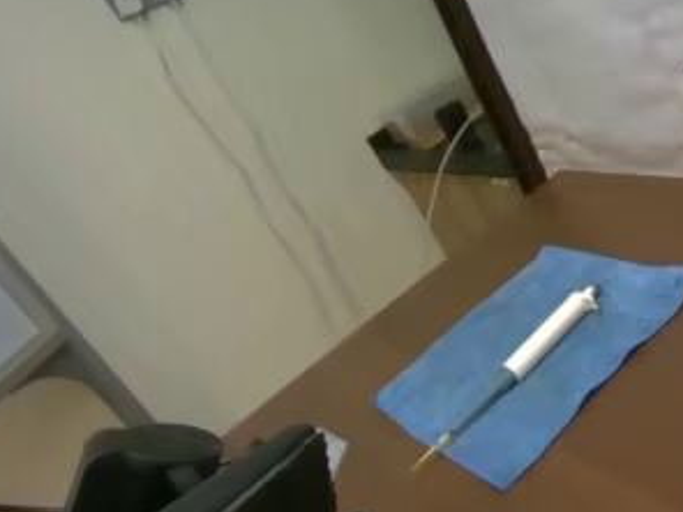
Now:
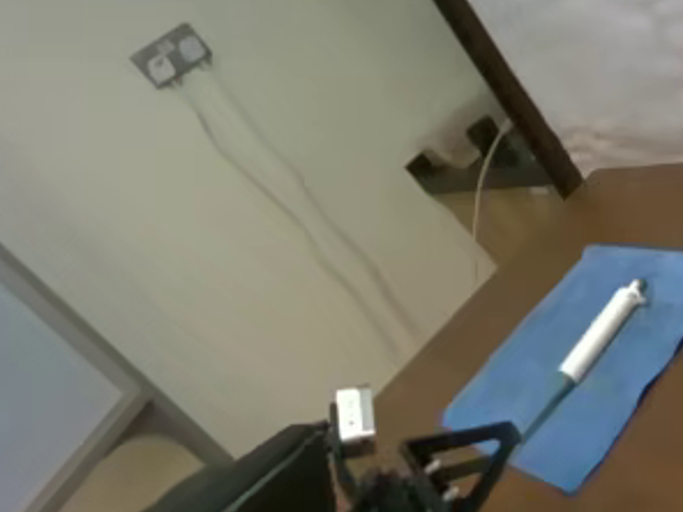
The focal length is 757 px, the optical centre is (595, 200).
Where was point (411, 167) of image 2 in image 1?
[373, 140]
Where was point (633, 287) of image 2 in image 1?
[587, 292]
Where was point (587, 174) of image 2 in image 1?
[552, 173]
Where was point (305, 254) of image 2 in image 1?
[251, 213]
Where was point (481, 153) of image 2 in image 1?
[446, 136]
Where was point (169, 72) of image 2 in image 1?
[136, 6]
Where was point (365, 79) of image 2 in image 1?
[339, 45]
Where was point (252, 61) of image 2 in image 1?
[225, 8]
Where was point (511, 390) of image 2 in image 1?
[452, 379]
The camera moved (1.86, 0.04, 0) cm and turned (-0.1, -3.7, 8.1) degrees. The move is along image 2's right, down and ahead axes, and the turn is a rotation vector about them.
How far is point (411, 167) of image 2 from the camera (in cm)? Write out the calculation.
Match in image 1: (373, 140)
Lens distortion: small
Without the rotation = (373, 140) rotated by (0.1, 3.7, -8.1) degrees = (419, 168)
Disparity in x = 419 - 411 = 8 px, too small to triangulate
Depth ≈ 200.5 cm
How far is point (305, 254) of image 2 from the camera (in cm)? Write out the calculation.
Match in image 1: (251, 213)
Lens distortion: small
Without the rotation = (251, 213) rotated by (0.1, 3.7, -8.1) degrees = (313, 255)
Disparity in x = 313 - 305 = 8 px, too small to triangulate
Depth ≈ 185.3 cm
